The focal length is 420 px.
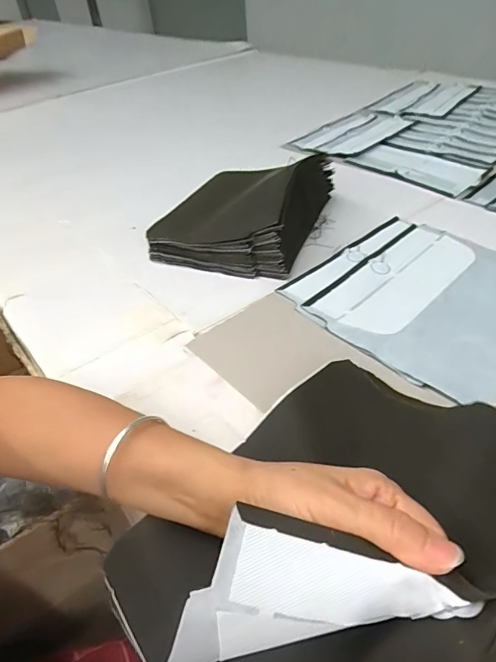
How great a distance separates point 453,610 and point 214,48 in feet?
5.41

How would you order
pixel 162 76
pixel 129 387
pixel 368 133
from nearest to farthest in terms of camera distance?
pixel 129 387, pixel 368 133, pixel 162 76

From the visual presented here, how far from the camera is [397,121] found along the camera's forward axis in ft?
2.92

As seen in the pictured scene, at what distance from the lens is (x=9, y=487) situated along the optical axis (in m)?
0.59

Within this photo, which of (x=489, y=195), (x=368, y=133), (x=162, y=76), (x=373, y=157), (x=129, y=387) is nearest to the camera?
(x=129, y=387)

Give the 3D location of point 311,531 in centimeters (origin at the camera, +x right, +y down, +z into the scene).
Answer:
(3.1, 9.8, 20.7)

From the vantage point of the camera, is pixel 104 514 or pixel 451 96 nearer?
pixel 104 514

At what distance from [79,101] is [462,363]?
128.7 centimetres

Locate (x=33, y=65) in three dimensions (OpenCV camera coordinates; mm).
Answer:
(-740, -914, 1462)

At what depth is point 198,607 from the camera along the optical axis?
0.19 meters

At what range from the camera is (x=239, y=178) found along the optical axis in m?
0.69

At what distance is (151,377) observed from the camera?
15.46 inches

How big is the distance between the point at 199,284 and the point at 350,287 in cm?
20.1

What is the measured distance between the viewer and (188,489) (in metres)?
0.26

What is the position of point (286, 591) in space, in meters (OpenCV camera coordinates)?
(0.018, 0.122, 0.197)

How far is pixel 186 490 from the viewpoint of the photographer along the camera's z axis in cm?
25.8

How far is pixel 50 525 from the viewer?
1.206ft

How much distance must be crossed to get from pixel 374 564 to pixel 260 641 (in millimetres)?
69

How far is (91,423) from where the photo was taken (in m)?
0.30

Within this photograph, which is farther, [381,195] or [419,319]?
[381,195]

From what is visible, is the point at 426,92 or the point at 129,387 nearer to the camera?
the point at 129,387

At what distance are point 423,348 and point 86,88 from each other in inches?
48.16

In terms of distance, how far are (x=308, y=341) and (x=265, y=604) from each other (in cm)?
26.9
